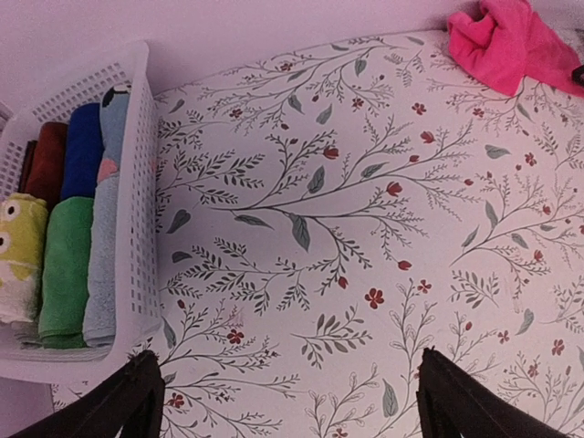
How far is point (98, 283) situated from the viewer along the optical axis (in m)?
0.222

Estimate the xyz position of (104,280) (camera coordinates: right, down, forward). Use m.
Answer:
(-0.152, 0.055, 0.222)

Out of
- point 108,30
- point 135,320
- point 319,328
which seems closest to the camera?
point 135,320

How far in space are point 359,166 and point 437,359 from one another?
9.45 inches

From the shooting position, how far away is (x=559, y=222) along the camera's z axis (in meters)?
0.241

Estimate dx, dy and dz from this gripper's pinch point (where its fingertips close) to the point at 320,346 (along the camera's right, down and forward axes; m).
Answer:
(0.027, 0.060, 0.154)

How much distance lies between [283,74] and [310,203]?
183 mm

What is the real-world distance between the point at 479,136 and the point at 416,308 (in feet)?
0.656

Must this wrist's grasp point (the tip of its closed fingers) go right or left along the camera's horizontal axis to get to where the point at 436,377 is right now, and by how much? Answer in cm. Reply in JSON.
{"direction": "right", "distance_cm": 4.5}

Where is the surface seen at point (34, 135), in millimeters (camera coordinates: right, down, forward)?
(-367, -114, 334)

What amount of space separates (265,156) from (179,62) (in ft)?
0.605

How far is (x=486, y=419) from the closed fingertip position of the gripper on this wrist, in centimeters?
6.2

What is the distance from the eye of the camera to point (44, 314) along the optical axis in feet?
0.720

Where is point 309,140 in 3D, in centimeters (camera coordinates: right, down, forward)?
(2.2, -7.8, 32.2)

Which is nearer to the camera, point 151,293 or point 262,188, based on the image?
point 151,293

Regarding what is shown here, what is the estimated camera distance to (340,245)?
27.7 centimetres

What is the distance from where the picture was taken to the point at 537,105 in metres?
0.292

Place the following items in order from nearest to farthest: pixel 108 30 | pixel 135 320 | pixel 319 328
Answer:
pixel 135 320, pixel 319 328, pixel 108 30

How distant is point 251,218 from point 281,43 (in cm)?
23.8

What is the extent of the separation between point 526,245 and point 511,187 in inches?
2.48

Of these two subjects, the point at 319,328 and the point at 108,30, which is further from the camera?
the point at 108,30

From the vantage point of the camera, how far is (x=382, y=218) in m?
0.279

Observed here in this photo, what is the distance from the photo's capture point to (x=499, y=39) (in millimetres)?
258

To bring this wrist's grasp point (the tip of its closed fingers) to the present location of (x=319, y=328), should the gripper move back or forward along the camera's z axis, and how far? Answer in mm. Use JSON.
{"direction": "forward", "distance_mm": 160}

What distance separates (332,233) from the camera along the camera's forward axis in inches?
11.11

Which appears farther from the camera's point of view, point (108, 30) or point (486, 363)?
point (108, 30)

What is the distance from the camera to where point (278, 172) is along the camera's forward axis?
0.315 meters
